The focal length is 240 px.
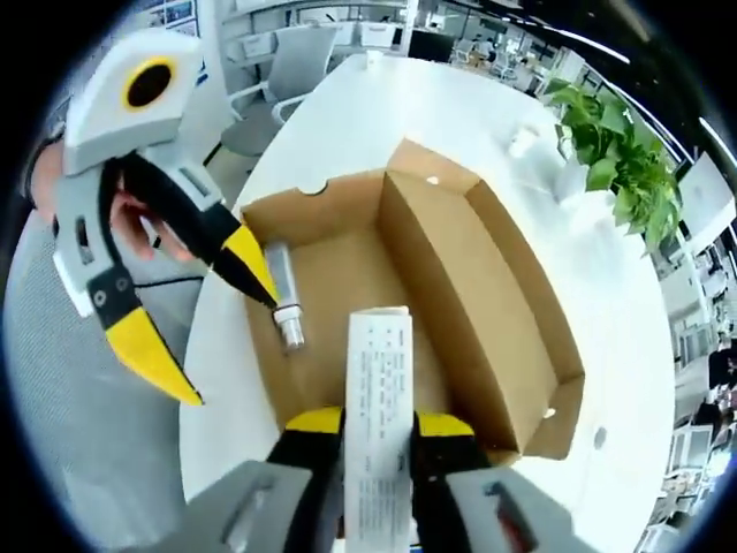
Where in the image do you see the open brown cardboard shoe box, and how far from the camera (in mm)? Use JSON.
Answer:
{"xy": [461, 288], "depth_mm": 186}

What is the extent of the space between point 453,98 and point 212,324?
852mm

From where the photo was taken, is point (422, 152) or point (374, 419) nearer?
point (374, 419)

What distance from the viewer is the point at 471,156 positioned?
406 mm

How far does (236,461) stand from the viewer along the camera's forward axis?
0.590 feet

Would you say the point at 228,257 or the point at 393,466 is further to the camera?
the point at 228,257

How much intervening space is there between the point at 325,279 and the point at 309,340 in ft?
0.233

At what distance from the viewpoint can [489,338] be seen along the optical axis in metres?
0.177

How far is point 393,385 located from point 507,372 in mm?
125

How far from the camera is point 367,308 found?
25.9 centimetres

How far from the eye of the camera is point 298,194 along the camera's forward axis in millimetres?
210

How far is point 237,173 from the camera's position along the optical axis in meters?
1.335

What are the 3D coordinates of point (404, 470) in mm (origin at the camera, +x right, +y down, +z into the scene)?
(10, 70, 79)

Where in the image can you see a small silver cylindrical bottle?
(283, 302)

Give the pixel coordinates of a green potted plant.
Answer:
(616, 161)

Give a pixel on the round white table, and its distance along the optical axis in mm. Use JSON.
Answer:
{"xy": [380, 104], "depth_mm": 467}

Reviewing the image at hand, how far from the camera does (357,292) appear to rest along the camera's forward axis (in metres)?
0.265

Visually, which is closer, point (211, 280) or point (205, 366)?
point (205, 366)

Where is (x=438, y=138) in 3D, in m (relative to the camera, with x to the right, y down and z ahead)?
(0.122, -0.329, 0.417)

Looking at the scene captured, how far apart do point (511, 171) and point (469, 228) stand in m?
0.300

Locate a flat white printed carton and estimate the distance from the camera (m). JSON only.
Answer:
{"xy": [378, 403], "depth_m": 0.091}

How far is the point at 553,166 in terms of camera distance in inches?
18.53
